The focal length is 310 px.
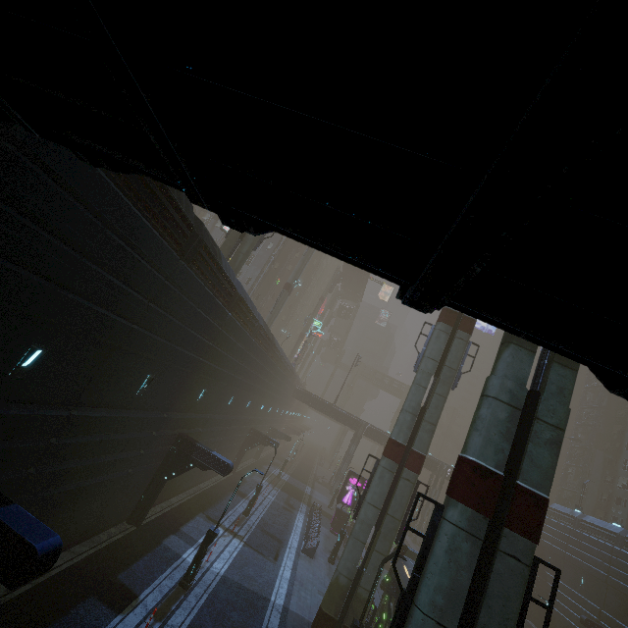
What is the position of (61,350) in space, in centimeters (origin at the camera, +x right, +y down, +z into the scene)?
(-703, 102, 874)

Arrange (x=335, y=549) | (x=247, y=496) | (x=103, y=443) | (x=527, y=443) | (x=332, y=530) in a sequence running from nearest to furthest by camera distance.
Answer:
(x=527, y=443) < (x=103, y=443) < (x=335, y=549) < (x=247, y=496) < (x=332, y=530)

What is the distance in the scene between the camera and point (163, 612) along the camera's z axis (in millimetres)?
12336

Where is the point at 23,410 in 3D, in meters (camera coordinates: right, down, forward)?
(-7.69, 2.55, 8.30)

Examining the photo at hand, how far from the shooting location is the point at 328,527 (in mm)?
32719

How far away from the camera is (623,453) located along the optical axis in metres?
52.5

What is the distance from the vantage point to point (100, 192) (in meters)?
7.59

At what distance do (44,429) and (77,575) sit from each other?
24.0 ft

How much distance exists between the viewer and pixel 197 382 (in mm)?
17688

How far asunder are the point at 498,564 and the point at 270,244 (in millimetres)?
42211

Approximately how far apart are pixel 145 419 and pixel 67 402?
15.2 feet

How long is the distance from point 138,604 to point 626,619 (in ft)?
141

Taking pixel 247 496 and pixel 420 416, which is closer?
pixel 420 416

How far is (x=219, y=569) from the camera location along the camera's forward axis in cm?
1675

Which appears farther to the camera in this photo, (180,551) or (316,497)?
(316,497)

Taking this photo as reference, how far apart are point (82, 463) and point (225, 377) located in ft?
31.9

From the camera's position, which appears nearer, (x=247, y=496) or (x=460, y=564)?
(x=460, y=564)

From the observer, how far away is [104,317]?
30.7 feet

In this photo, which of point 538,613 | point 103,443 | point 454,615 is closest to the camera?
point 454,615

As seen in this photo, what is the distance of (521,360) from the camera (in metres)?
9.04

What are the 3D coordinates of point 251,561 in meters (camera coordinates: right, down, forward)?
(-3.79, 15.07, 19.09)

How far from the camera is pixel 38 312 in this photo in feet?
24.5

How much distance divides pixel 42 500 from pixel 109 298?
726cm
